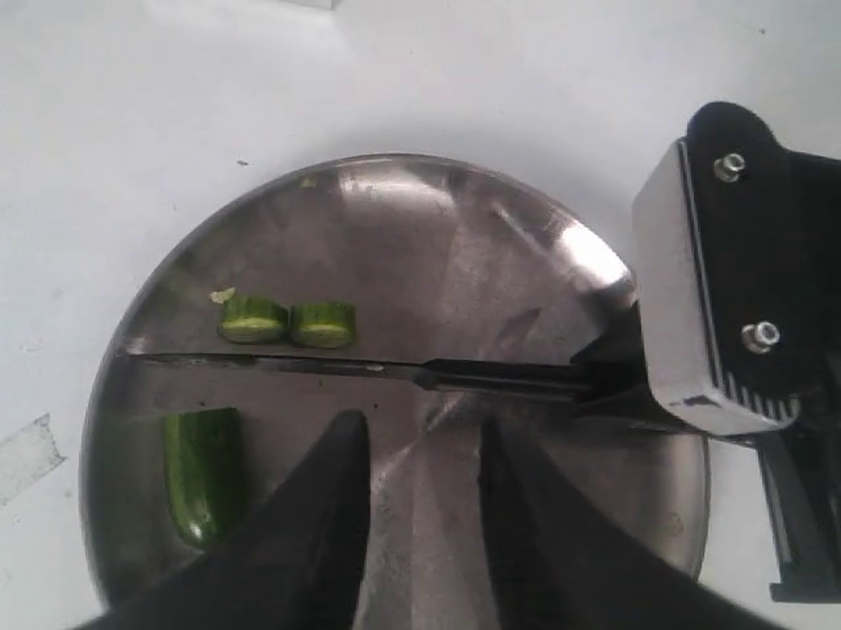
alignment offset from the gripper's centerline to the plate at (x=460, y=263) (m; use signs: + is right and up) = (0.018, -0.027)
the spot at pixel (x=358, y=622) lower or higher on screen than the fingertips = lower
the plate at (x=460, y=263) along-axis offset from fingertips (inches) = 7.6
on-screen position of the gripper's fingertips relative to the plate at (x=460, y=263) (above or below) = below
